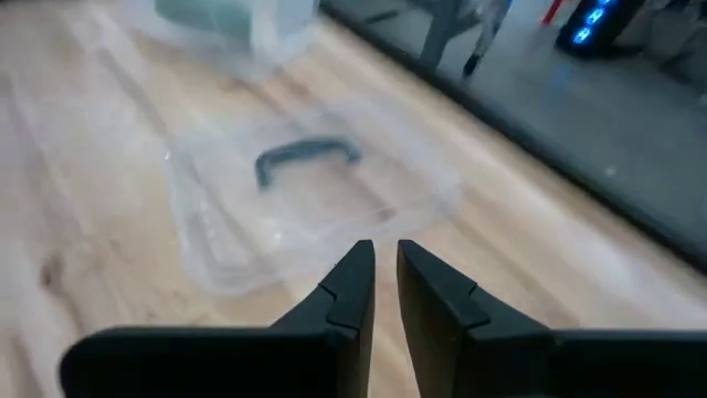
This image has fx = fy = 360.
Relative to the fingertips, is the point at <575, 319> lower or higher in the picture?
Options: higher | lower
lower
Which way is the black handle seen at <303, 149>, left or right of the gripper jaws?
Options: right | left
left
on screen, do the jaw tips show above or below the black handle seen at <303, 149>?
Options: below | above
below
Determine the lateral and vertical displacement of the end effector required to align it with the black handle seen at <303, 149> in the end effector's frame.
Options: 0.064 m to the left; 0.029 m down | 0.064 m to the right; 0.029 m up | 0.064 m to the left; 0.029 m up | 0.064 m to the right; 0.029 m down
0.064 m to the left; 0.029 m down
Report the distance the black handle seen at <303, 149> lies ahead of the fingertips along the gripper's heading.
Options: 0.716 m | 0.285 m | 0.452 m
0.285 m
